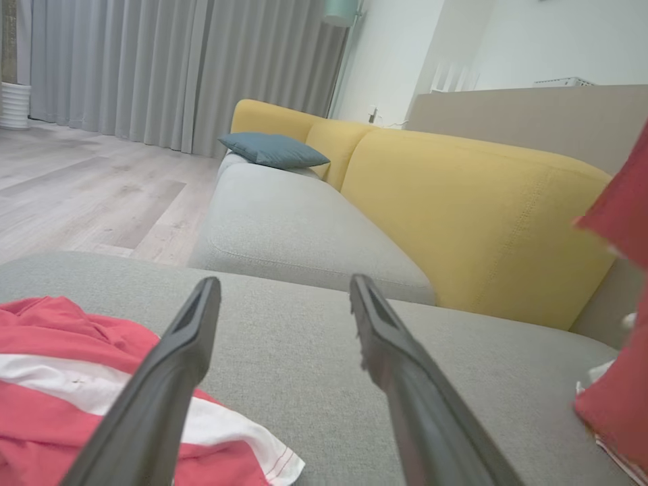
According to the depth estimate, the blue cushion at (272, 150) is 170.7 centimeters from the camera.
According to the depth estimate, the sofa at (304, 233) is 78.2 centimeters from the camera.
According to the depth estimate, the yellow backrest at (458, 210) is 85.1 centimeters from the camera.
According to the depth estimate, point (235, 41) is 327.1 centimeters from the camera.
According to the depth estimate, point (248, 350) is 32.0 centimeters from the camera.
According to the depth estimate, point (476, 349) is 45.6 centimeters from the camera.
